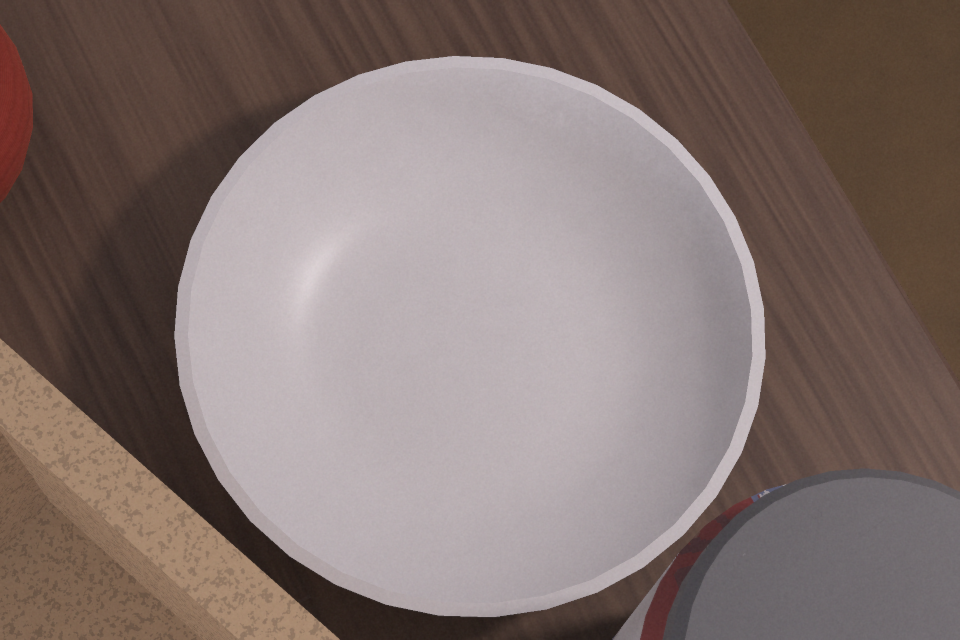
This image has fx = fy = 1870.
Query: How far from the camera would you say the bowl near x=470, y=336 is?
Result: approx. 18 in
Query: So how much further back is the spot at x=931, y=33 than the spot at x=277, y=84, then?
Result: approx. 28 in
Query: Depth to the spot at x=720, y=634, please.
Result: approx. 12 in
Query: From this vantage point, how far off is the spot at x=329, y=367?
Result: approx. 17 in
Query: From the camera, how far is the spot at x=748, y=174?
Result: approx. 18 in
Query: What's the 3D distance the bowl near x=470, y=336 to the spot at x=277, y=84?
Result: approx. 3 in
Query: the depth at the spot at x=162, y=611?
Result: approx. 17 in
